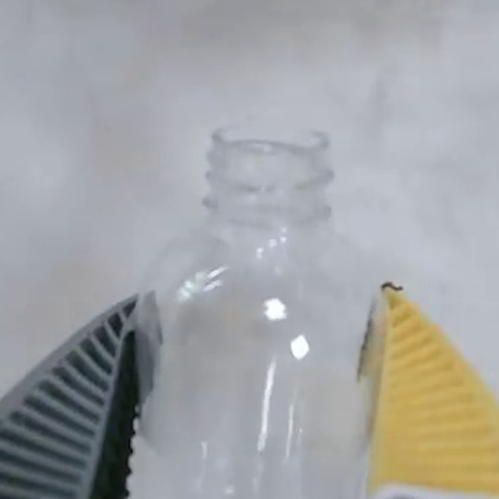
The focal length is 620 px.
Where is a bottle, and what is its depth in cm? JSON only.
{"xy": [212, 386], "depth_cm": 11.0}
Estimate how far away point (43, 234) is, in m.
0.160
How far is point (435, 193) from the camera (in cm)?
14.6
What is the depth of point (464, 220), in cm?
14.5
